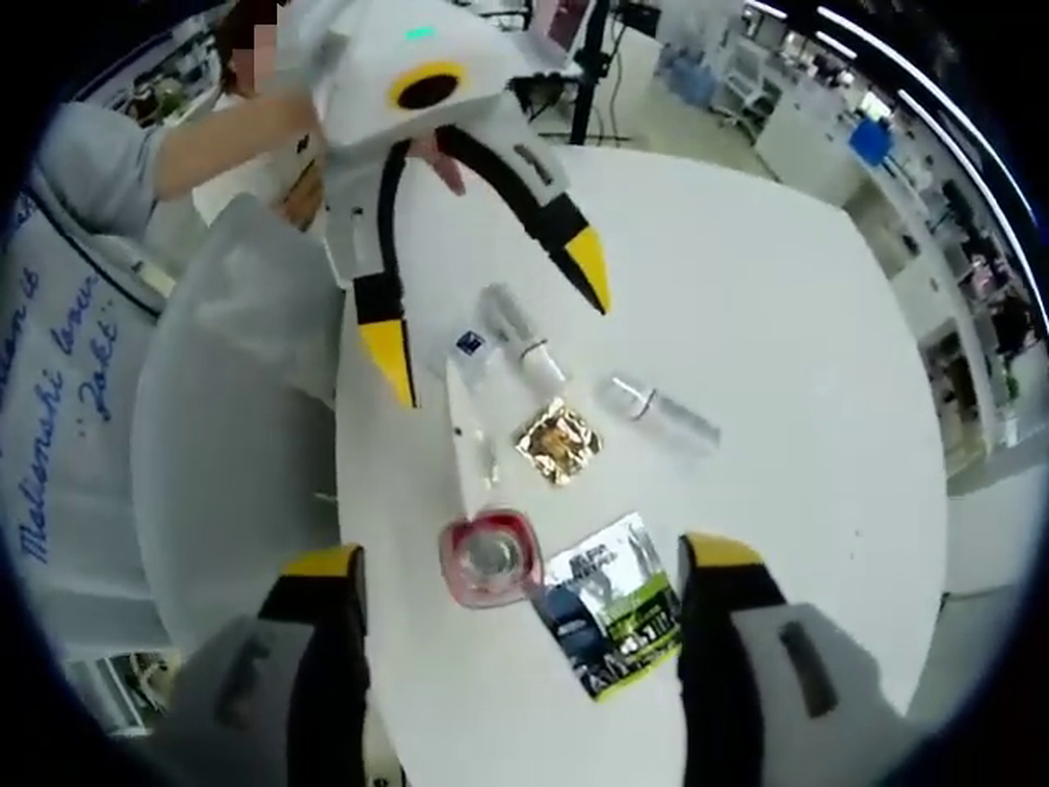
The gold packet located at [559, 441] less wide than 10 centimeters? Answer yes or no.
yes

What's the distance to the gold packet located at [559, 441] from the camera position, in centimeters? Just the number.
29.9

